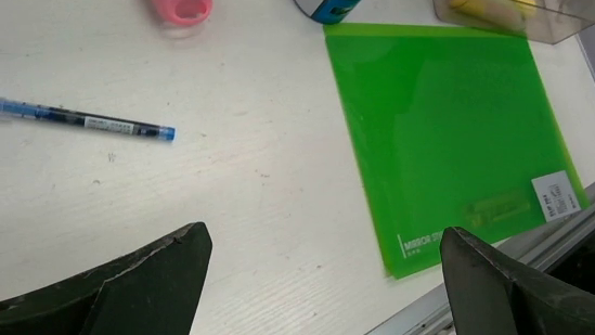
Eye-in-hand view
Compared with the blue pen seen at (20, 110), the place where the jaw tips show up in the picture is lower.
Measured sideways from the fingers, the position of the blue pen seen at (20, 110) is 197 mm left.
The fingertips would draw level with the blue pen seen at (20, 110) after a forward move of 123 mm.
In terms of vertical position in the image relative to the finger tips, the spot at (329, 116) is further up.
